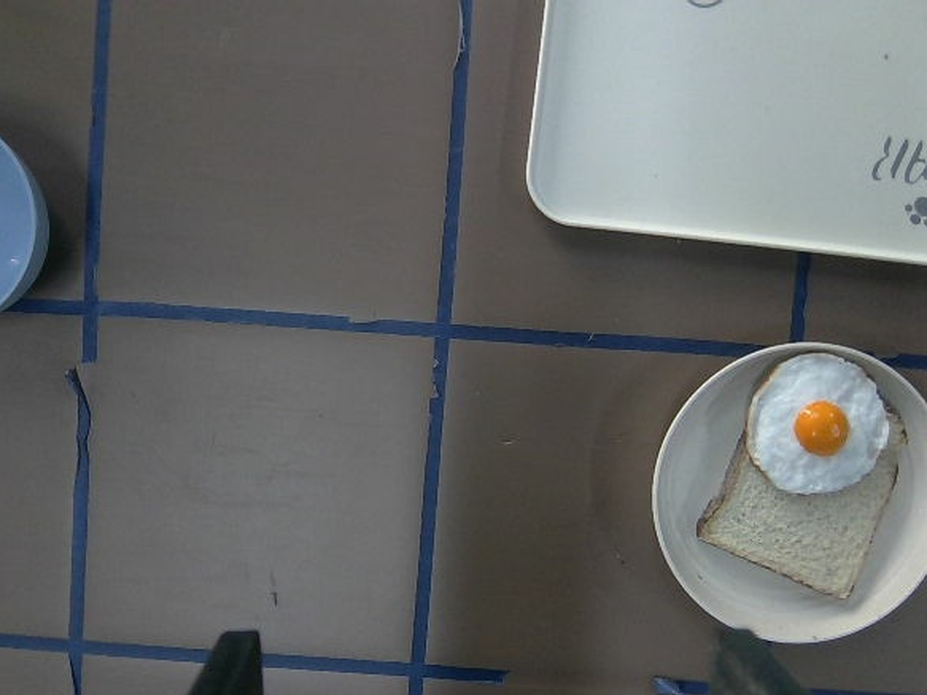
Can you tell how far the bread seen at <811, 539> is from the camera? 49.0 cm
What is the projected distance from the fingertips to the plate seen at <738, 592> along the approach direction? 33.1 cm
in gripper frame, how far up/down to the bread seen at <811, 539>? down 8.1 cm
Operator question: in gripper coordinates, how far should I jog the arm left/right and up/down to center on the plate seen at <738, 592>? right 20.3 cm, down 12.0 cm
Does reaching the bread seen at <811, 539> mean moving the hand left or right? right
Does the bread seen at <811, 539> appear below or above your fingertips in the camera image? above
